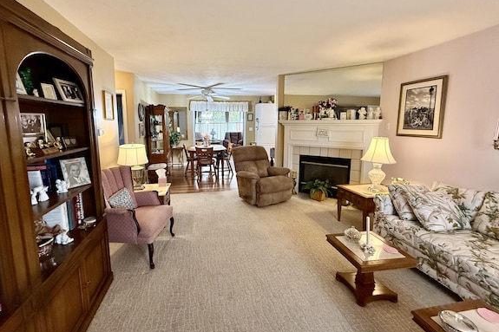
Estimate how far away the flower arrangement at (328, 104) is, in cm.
423.4
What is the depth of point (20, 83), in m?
1.246
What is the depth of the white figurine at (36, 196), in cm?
137.1
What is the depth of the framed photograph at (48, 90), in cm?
150.3
